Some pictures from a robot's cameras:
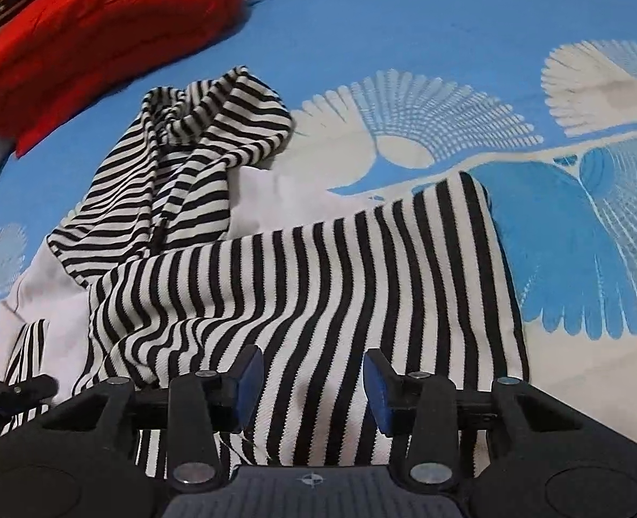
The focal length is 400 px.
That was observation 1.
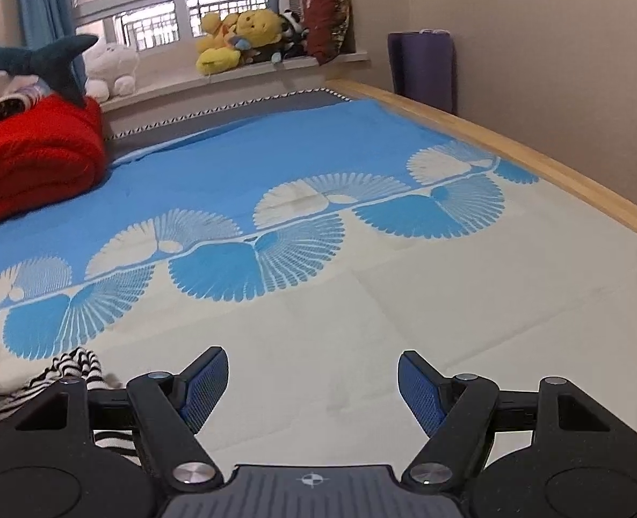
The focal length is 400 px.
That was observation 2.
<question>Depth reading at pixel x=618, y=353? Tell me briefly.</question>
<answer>Pixel x=618, y=353 appears at a camera distance of 31.6 cm.</answer>
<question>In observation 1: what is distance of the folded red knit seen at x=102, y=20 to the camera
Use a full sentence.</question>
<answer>The folded red knit seen at x=102, y=20 is at a depth of 49.5 cm.</answer>
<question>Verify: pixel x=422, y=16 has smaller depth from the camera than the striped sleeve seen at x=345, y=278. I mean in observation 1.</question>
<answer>No</answer>
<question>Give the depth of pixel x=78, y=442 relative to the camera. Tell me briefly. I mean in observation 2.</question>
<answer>The distance from the camera to pixel x=78, y=442 is 5.8 cm.</answer>
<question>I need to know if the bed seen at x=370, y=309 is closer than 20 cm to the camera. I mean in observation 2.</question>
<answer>No</answer>
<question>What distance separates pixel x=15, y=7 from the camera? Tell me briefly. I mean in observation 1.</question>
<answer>The z-distance from the camera to pixel x=15, y=7 is 49.5 cm.</answer>
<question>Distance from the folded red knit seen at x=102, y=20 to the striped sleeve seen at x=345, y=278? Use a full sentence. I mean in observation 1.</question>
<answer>The estimated distance from the folded red knit seen at x=102, y=20 to the striped sleeve seen at x=345, y=278 is 59.3 cm.</answer>
